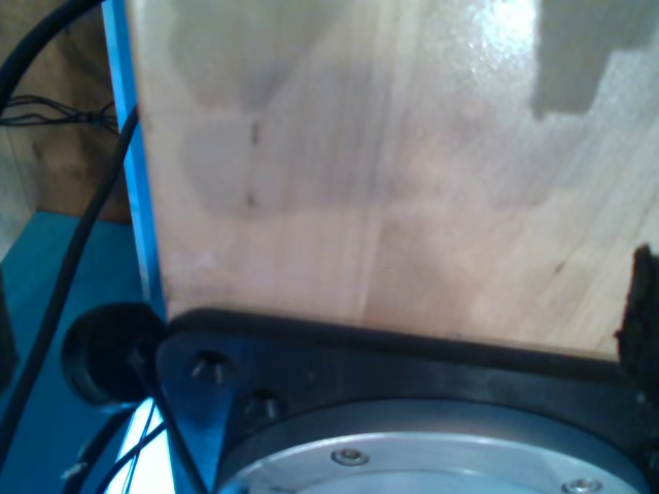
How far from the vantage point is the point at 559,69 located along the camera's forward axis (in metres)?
0.093

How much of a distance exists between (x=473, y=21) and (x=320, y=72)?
2.3 cm

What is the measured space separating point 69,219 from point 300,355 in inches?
47.08

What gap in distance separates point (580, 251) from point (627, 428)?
0.052 meters

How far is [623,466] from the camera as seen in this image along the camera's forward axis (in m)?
0.143

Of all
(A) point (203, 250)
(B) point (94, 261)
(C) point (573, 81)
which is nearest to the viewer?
(C) point (573, 81)

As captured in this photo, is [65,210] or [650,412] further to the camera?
[65,210]

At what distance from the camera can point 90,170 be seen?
3.681 ft

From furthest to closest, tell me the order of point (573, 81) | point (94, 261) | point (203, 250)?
point (94, 261), point (203, 250), point (573, 81)

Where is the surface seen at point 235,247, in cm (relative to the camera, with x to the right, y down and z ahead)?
(-1.8, -0.1, 12.2)

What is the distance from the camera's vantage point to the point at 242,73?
9.8 cm

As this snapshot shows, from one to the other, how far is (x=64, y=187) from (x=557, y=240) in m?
1.170

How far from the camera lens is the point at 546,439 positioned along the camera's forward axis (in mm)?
135

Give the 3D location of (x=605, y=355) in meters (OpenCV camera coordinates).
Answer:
(0.058, 0.022, 0.132)

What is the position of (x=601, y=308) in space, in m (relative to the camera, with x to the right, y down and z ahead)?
(0.054, 0.011, 0.123)

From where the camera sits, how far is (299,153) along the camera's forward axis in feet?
0.349

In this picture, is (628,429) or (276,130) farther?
(628,429)

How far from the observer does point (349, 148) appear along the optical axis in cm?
10.5

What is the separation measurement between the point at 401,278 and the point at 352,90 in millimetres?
41

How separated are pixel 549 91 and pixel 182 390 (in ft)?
0.334

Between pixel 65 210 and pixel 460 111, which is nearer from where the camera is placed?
pixel 460 111

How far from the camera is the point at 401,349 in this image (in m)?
0.132

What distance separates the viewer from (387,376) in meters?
0.135
